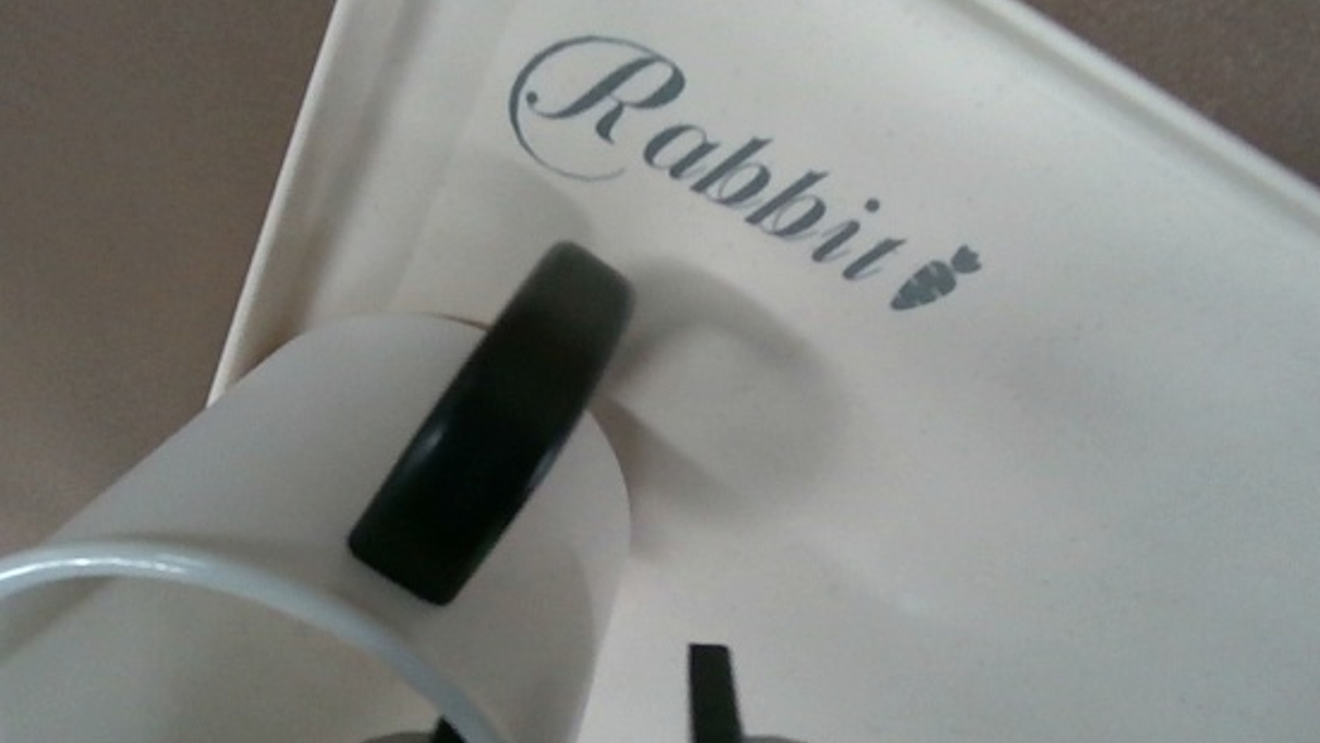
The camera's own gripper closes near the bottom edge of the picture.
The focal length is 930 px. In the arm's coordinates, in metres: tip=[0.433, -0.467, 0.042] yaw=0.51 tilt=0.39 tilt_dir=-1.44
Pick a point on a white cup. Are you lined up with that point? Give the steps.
White cup: pixel (291, 588)
Going straight down, the gripper lands at: (640, 568)
Error right in the image ≈ -0.024 m
Error up in the image ≈ 0.062 m (measured in the arm's xy plane; from this camera angle, the point appears below the landing spot)
Image right, in the arm's axes = (cos(yaw), sin(yaw)) = (cos(0.51), sin(0.51)) = (0.873, 0.488)
Image up, in the arm's axes = (-sin(yaw), cos(yaw)) = (-0.488, 0.873)
Move = error right · image right + error up · image up = -0.024 · (0.873, 0.488) + 0.062 · (-0.488, 0.873) = (-0.051, 0.042) m
Goal = tip + move = (0.433, -0.467) + (-0.051, 0.042) = (0.382, -0.425) m
Distance to move = √((-0.051)² + 0.042²) = 0.066 m
Lined up (within 0.02 m)? 0.066 ≥ 0.02, so no
